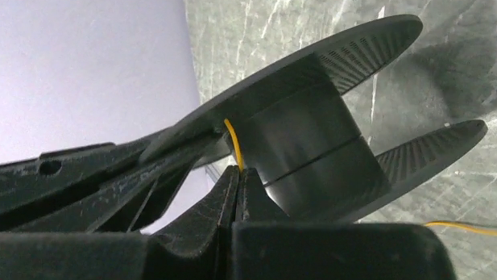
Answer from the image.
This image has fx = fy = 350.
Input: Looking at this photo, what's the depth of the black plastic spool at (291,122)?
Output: Somewhere near 18.8cm.
